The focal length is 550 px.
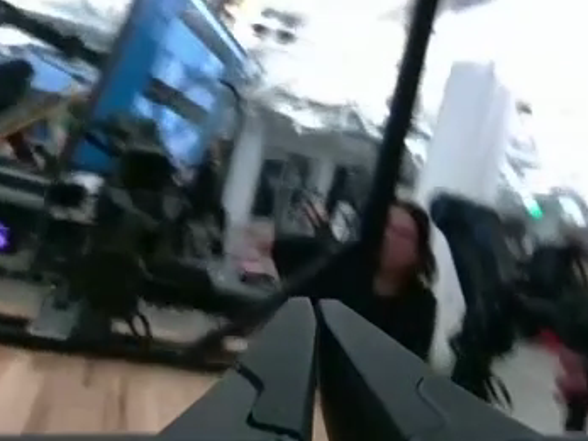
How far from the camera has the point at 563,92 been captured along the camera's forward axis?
397.0 centimetres

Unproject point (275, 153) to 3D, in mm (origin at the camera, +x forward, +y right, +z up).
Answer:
(4231, -151, 513)

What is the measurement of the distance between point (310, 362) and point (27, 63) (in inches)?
45.81

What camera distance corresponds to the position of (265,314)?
78.2 cm

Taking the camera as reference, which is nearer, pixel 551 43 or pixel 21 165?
pixel 21 165

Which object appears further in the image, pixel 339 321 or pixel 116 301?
pixel 116 301

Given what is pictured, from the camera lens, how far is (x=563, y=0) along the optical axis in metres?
3.85

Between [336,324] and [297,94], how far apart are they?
4.21 m

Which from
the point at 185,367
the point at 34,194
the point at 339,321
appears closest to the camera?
the point at 339,321

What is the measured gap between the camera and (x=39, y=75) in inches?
42.19

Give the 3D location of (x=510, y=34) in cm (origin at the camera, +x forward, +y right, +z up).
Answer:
(394.4, 152.0, 130.6)

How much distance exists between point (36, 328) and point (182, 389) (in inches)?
7.24

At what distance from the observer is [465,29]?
156.60 inches

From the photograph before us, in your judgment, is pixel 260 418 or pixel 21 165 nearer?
pixel 260 418

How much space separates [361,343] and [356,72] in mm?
4270

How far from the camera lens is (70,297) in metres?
0.70

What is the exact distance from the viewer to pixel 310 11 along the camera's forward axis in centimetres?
407.1

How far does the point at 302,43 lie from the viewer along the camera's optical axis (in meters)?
4.13

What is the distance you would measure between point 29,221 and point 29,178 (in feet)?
0.45

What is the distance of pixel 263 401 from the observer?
6.5cm

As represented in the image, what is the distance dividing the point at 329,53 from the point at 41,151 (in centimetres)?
333.8

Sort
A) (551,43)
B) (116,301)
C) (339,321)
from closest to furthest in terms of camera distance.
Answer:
(339,321) < (116,301) < (551,43)

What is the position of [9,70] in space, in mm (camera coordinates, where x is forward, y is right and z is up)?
(1043, -558, 293)
